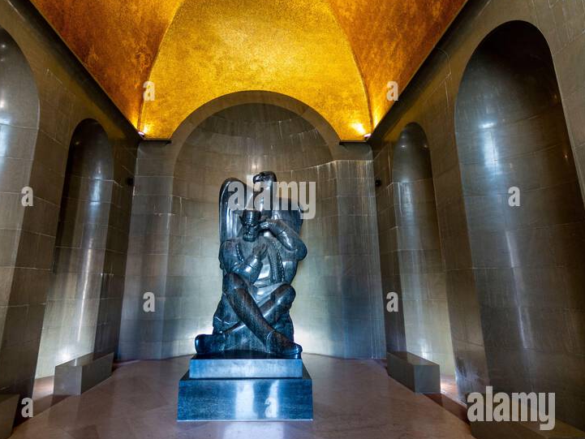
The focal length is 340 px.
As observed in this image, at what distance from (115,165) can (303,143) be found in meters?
5.28

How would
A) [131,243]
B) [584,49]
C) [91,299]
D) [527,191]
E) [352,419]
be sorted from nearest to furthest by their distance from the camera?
[584,49], [352,419], [527,191], [91,299], [131,243]

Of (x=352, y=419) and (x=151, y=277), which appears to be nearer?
(x=352, y=419)

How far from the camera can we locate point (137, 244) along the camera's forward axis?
8630mm

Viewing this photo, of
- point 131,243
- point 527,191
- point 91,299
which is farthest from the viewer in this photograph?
point 131,243

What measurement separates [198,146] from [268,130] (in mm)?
2271

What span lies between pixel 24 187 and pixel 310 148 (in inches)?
285

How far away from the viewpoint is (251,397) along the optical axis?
14.5 ft

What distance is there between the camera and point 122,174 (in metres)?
8.34

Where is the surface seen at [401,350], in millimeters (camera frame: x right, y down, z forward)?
(2471, 3104, 7967)

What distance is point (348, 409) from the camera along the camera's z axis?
16.2ft

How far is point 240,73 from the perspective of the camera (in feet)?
32.9

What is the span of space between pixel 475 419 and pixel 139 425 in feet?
13.8

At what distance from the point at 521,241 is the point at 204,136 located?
26.8 ft

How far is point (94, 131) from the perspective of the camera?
7.47m

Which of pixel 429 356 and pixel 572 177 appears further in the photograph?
pixel 429 356

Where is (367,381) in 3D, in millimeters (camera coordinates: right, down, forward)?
(1368, 3117, 6423)

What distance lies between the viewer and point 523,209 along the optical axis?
5.65 meters

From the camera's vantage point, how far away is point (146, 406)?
4839 millimetres

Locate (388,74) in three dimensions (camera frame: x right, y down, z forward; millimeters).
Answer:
(2197, -3420, 8414)

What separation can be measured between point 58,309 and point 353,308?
22.7 ft

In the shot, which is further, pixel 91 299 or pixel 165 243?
pixel 165 243

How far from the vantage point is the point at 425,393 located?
578 centimetres
